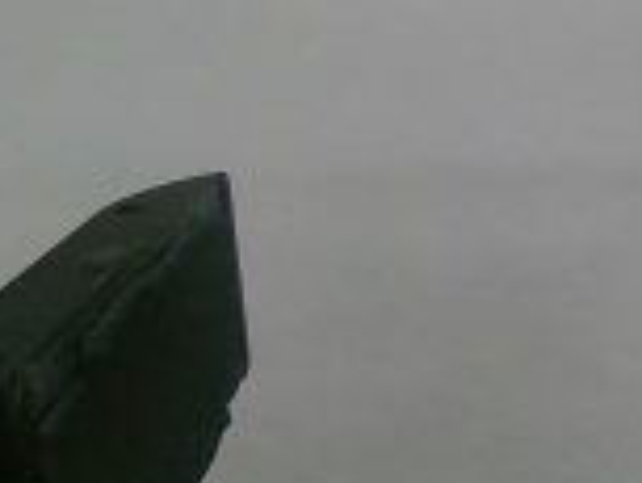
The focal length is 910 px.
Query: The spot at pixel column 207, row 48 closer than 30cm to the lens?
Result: yep
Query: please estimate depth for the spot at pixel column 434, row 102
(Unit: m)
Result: The depth is 0.201m.
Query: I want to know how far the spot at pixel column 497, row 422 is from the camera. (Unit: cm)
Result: Somewhere near 15.6cm.
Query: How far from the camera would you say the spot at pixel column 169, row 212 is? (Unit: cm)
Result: 8.9cm or so.
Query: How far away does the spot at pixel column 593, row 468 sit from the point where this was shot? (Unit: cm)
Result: About 14.8cm from the camera.
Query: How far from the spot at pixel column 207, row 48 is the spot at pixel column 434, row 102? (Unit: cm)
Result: About 5.4cm, straight-line.
